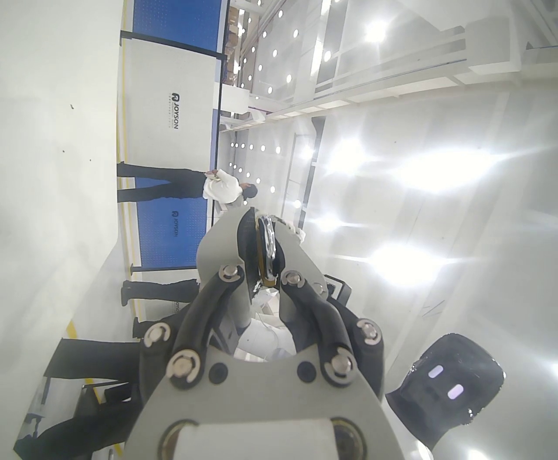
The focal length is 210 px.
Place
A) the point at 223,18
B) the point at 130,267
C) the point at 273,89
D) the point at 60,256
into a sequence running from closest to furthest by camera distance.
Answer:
the point at 60,256 → the point at 223,18 → the point at 130,267 → the point at 273,89

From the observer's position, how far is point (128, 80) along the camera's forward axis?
2.224m

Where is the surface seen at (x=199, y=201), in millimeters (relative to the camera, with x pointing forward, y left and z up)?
(3004, 1033, 413)

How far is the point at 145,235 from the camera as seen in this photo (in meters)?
2.951

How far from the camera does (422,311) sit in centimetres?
231.0

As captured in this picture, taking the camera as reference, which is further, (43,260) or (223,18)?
(223,18)

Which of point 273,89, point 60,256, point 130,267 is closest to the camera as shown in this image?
point 60,256

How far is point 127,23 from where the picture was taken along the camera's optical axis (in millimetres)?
2004

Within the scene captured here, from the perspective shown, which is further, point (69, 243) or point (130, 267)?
point (130, 267)

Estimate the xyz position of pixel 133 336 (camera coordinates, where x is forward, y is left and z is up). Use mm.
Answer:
(3039, 2066, -1602)

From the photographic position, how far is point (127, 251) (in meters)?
2.947

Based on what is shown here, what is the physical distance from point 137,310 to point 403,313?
3878 millimetres

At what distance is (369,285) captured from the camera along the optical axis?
2995mm

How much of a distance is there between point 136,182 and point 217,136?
1.196 meters

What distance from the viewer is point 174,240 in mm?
3114

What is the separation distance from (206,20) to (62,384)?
145.13 inches

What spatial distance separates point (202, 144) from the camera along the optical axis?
2.696 m

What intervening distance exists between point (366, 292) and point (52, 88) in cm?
343.7

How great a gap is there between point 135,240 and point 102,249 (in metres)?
2.924

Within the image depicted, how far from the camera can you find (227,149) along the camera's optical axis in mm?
6941

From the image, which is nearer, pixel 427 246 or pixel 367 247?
pixel 427 246

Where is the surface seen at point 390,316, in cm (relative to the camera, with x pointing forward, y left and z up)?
(265.4, -156.5, -113.2)

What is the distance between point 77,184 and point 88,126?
0.342 feet
